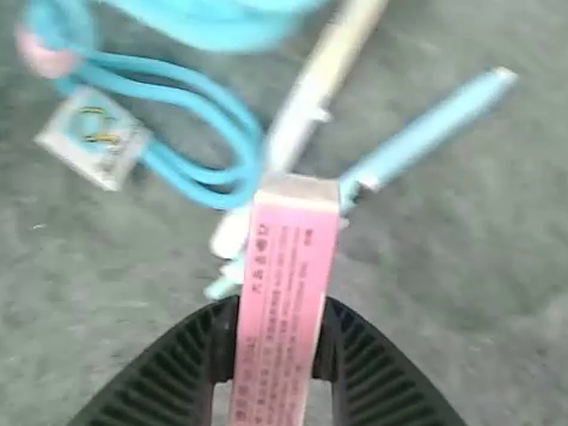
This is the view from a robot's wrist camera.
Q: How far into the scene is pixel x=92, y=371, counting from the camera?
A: 21.5 cm
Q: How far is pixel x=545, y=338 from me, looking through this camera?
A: 22.0 cm
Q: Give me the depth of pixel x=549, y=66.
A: 21.5 cm
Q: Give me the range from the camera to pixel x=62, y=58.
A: 19.7 cm
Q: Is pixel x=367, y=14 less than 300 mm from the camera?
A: yes
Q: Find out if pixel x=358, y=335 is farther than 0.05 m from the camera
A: yes
